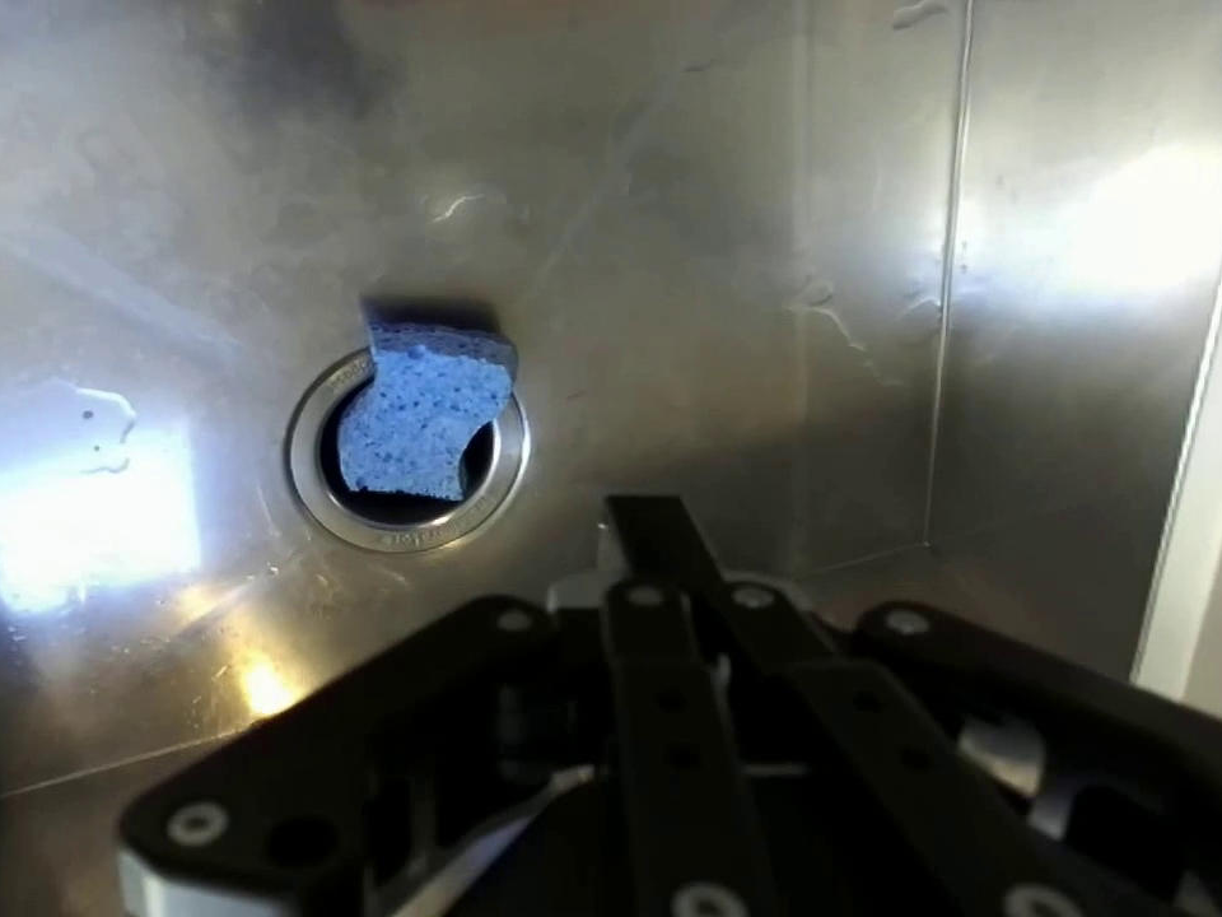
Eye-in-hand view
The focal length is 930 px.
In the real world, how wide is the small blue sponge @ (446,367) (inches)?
~2.6 inches
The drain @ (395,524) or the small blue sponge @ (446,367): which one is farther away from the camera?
the drain
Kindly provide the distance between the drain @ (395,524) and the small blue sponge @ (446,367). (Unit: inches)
~4.0 inches
